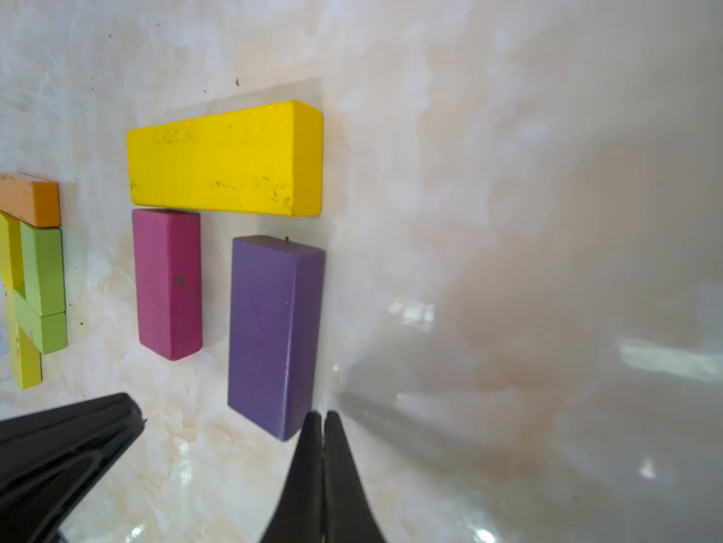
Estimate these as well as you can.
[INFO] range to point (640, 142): 6.7 centimetres
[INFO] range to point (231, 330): 10.1 centimetres
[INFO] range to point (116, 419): 8.5 centimetres
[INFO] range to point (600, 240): 7.2 centimetres
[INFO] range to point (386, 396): 10.0 centimetres
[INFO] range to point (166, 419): 16.3 centimetres
